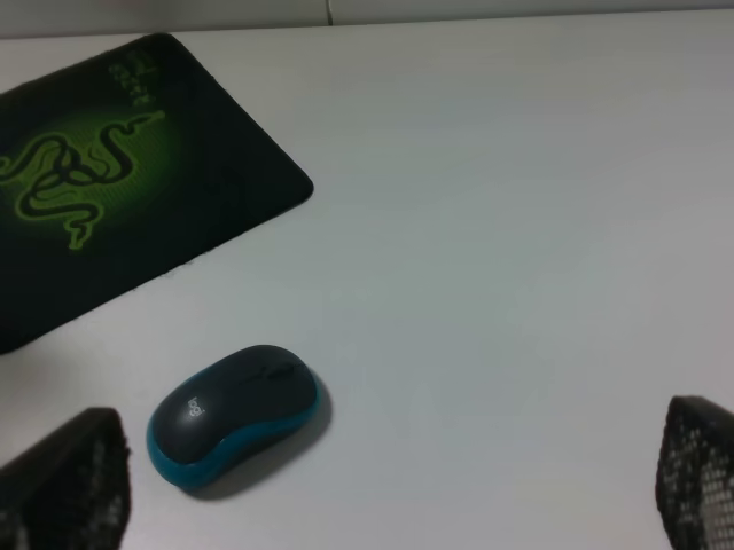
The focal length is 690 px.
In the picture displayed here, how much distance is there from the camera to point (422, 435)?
0.393 meters

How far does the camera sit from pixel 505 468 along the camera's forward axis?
37.8cm

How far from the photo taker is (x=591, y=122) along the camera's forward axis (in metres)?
0.545

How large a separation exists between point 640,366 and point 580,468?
0.077m

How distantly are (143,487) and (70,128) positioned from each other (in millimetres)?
331

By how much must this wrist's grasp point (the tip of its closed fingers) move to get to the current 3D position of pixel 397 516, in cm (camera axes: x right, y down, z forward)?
(1.2, 9.4, 24.6)

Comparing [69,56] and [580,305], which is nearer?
[580,305]

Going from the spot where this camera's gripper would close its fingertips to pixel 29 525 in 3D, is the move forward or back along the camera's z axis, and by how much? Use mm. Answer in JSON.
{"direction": "back", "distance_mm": 32}

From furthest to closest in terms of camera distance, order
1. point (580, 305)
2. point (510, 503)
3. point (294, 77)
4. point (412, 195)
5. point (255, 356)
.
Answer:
point (294, 77), point (412, 195), point (580, 305), point (255, 356), point (510, 503)

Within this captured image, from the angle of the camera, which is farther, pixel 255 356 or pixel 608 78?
pixel 608 78

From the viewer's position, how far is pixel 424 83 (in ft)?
1.941

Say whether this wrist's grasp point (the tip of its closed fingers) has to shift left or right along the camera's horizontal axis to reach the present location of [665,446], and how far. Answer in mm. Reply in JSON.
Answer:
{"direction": "right", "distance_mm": 46}

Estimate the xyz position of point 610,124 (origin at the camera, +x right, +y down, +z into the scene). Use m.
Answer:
(0.191, -0.121, 0.542)

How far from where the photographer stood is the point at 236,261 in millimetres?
483

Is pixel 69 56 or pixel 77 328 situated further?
pixel 69 56

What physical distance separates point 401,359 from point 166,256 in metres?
0.186

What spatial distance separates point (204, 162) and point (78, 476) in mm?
467

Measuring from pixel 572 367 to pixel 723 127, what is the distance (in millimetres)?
252

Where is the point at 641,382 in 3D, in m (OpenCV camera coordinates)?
(0.160, 0.059, 0.403)

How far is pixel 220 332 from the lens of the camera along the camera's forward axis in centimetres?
44.8

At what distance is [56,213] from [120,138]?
0.088m

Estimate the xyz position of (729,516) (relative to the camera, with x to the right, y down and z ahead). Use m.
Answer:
(0.053, 0.034, 0.100)

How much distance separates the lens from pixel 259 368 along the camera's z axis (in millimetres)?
391

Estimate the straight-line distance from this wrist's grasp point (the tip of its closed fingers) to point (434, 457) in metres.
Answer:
0.275

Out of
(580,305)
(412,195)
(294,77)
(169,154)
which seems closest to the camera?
(580,305)

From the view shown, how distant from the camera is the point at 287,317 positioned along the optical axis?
450 mm

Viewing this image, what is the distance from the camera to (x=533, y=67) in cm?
59.3
